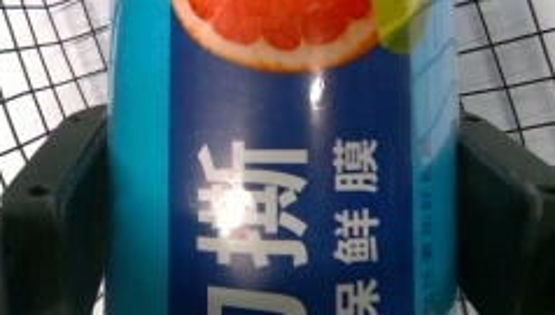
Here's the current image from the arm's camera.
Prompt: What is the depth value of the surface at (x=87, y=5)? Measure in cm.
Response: 16.4cm

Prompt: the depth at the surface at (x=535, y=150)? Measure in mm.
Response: 155mm

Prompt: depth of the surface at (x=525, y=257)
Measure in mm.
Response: 76mm

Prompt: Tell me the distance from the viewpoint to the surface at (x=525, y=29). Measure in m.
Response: 0.144m

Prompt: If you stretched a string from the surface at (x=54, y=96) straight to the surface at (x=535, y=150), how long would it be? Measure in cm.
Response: 15.4cm

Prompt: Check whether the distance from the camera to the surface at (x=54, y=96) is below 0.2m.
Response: Yes

